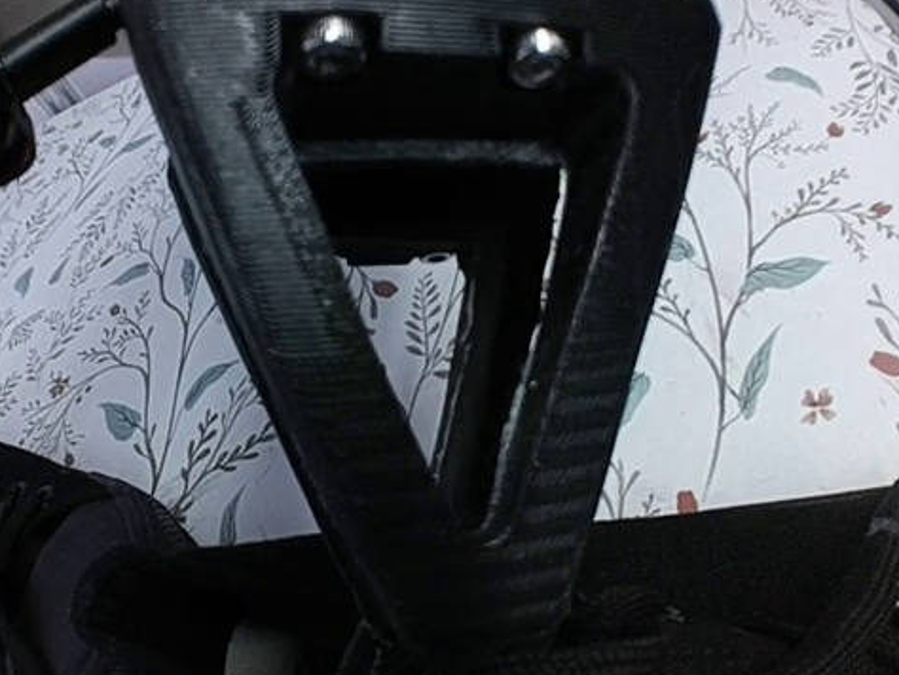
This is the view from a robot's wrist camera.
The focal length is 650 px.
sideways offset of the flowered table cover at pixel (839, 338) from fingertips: right: 119 millimeters
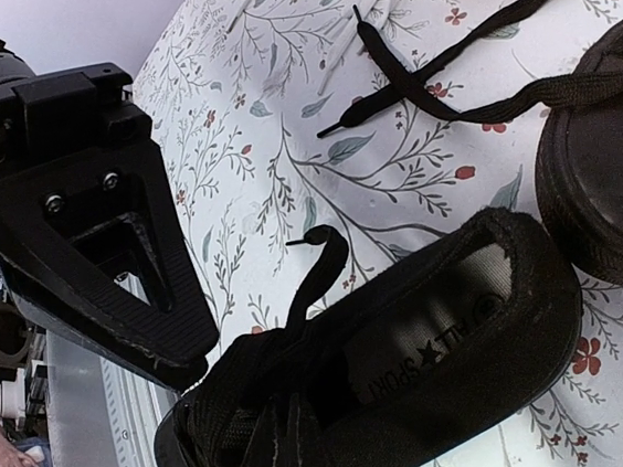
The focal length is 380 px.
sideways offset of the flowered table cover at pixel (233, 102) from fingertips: left: 43 millimeters
